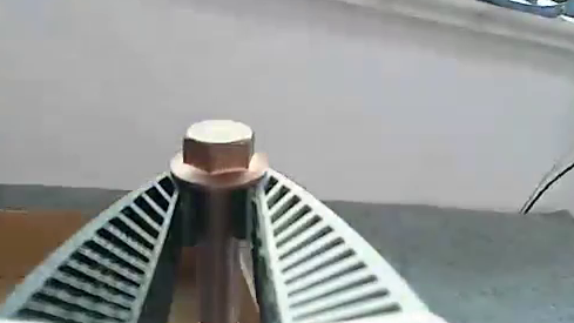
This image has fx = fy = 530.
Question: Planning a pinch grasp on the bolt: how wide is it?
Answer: 15 mm.

